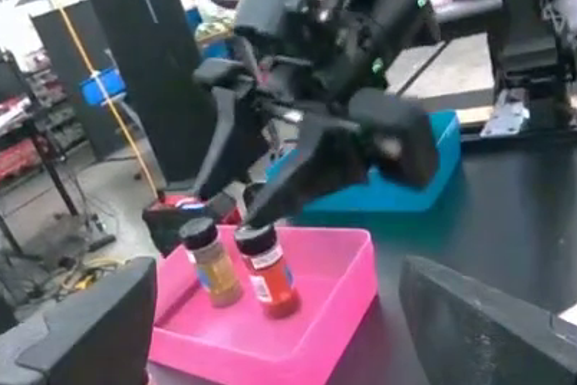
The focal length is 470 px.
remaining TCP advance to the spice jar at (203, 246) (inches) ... 15.3
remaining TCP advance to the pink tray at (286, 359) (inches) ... 8.0
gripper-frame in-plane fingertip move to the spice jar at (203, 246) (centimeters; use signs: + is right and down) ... -5.2, 18.5
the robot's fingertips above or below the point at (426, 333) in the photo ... above
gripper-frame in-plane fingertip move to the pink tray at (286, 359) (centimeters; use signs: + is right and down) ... 2.7, 19.3
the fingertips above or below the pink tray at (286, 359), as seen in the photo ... above
